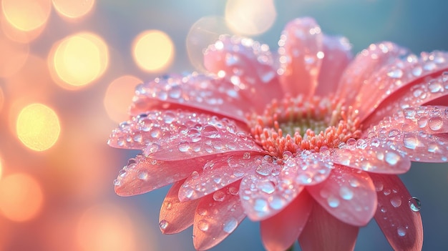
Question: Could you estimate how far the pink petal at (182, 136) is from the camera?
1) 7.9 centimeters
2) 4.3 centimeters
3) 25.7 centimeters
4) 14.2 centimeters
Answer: 4)

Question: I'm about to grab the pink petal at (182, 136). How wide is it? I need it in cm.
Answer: 1.0 centimeters

